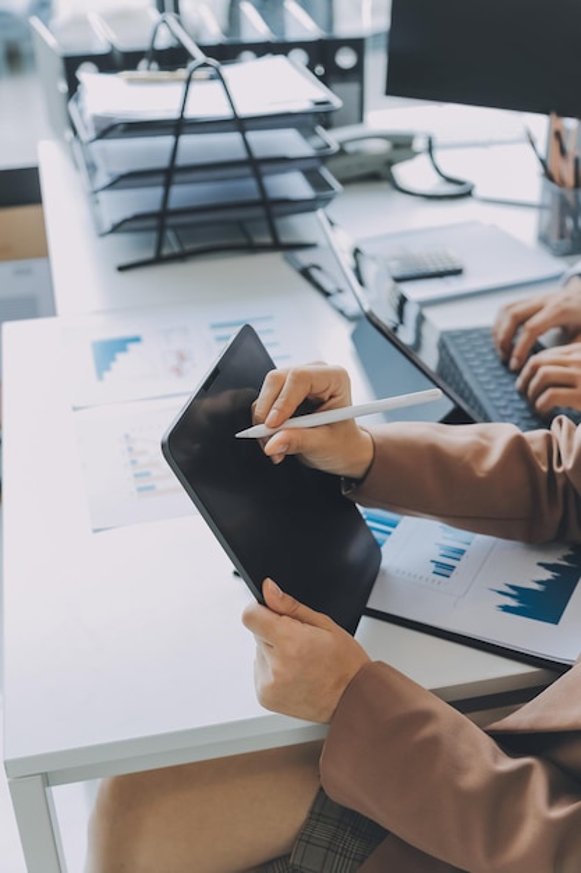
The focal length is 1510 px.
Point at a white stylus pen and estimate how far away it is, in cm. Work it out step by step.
Pixel: (344, 413)
Edge pixels: (236, 435), (440, 392)
Size in pixels = √((440 − 236)² + (435 − 392)²) = 208 px
Physical size ≈ 17.5 cm
Distance from the camera = focal length × physical size / size in pixels = 1510 × 17.5 / 208 = 127.0 cm
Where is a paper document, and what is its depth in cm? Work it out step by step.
Pixel: (204, 94)
Edge pixels: (78, 102), (326, 88)
Size in pixels = √((326 − 78)² + (102 − 88)²) = 248 px
Physical size ≈ 29.9 cm
Distance from the camera = focal length × physical size / size in pixels = 1510 × 29.9 / 248 = 182.1 cm
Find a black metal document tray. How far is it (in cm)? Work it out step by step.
Pixel: (213, 201)
Edge pixels: (96, 215), (339, 187)
Size in pixels = √((339 − 96)² + (215 − 187)²) = 245 px
Physical size ≈ 29.8 cm
Distance from the camera = focal length × physical size / size in pixels = 1510 × 29.8 / 245 = 183.7 cm
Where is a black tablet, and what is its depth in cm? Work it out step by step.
Pixel: (268, 495)
Edge pixels: (198, 389), (354, 629)
Size in pixels = √((354 − 198)² + (629 − 389)²) = 286 px
Physical size ≈ 23.9 cm
Distance from the camera = focal length × physical size / size in pixels = 1510 × 23.9 / 286 = 126.2 cm
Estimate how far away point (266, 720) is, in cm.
121.4
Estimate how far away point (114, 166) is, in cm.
177.4
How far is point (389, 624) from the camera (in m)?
1.285
